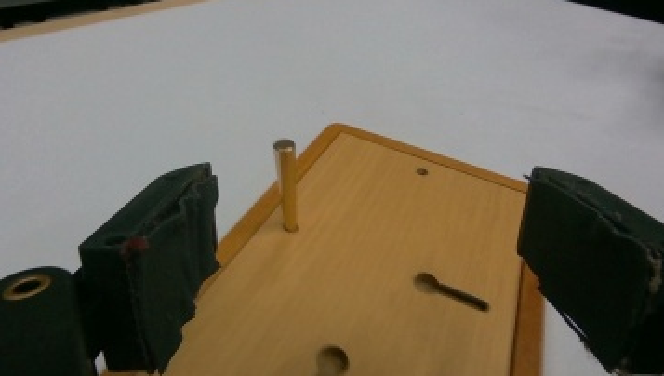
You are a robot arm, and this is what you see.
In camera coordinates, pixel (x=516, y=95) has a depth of 32.7 centimeters.
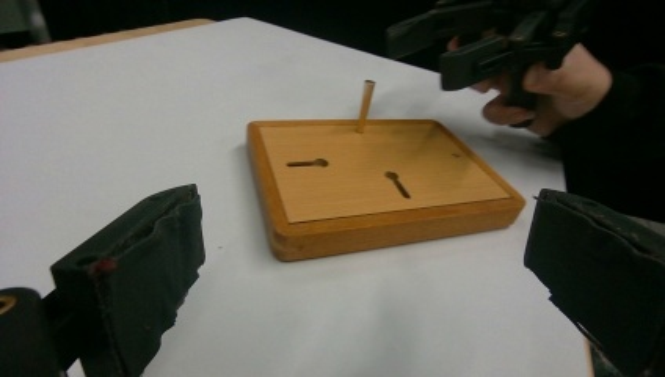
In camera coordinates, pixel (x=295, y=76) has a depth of 40.1 centimeters.
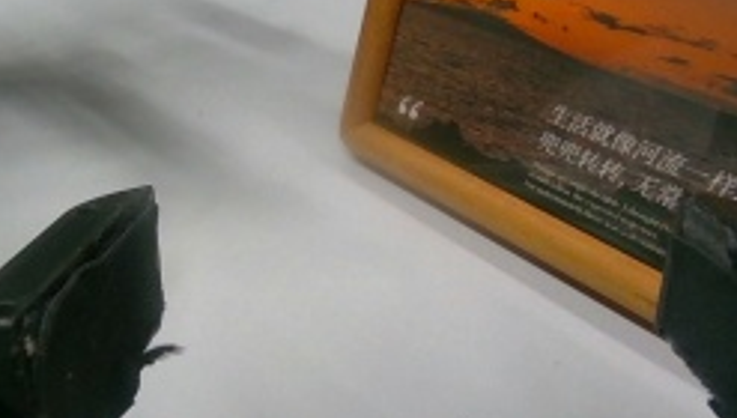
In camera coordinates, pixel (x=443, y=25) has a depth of 22.4 centimeters.
